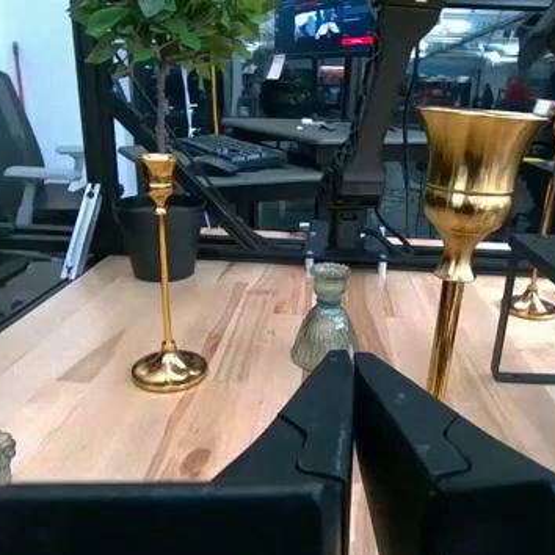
1. How much should the hand move in the plane at right angles to the fingers to point right at the tall brass candlestick at pixel (170, 370)? Report lengths in centimeters. Round it. Reply in plain English.
The horizontal and vertical correction to target the tall brass candlestick at pixel (170, 370) is 14 cm left and 17 cm down.
2. Is the tall brass candlestick at pixel (170, 370) still farther away than 40 cm along the line the tool tip is pointing?
no
